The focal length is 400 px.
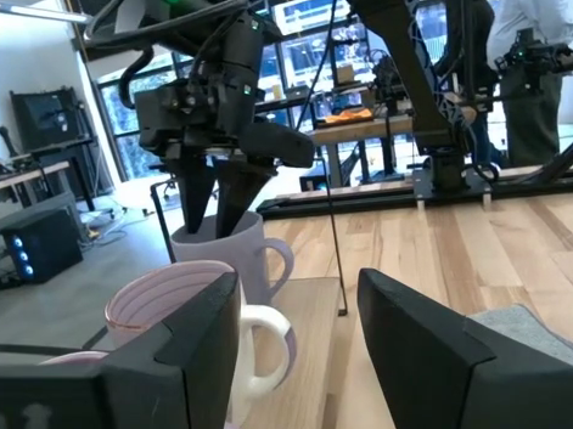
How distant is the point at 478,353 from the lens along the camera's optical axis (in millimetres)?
63

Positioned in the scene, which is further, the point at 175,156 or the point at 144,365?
the point at 175,156

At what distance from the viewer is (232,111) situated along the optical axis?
31.9cm

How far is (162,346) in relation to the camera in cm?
6.3

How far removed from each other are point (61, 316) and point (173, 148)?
2.047m

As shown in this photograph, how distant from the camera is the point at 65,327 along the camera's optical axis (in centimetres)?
188.5

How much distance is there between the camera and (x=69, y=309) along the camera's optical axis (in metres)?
2.037

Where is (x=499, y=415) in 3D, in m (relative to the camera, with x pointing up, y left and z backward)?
(-0.027, -0.028, -0.054)

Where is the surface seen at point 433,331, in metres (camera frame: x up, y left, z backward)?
(-0.020, -0.026, -0.070)

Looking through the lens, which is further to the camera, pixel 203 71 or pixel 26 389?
pixel 203 71

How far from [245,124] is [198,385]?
0.283m

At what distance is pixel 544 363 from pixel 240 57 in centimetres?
30.8

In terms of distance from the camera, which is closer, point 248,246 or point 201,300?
point 201,300

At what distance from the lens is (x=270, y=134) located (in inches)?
13.00

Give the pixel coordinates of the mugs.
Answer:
[231,259]

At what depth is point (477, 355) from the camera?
0.204 feet

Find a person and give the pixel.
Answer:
[533,118]

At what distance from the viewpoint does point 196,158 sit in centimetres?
36.1
